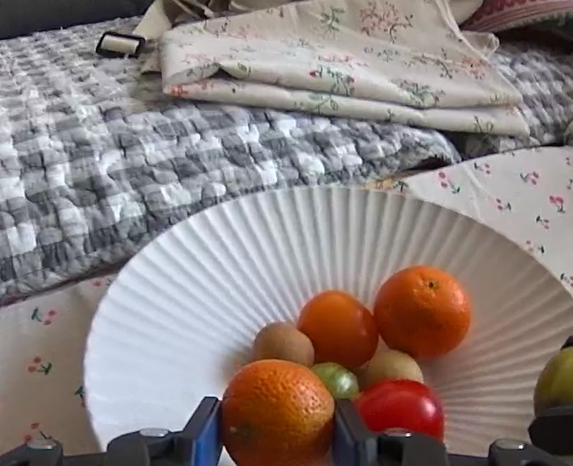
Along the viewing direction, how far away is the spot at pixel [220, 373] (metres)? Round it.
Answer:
0.21
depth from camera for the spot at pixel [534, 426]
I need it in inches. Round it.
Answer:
6
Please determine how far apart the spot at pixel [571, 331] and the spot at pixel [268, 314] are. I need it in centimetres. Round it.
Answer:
14
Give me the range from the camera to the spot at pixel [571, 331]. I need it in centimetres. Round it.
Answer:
20
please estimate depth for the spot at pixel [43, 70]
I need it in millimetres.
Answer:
442
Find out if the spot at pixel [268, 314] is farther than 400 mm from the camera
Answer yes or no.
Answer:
no
